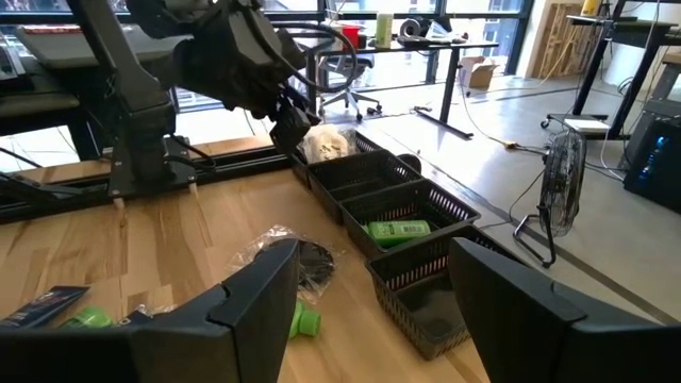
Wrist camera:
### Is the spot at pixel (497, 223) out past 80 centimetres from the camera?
yes

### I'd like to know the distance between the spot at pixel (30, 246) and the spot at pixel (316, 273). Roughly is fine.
roughly 37 centimetres

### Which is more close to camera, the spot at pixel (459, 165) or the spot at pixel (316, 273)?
the spot at pixel (316, 273)

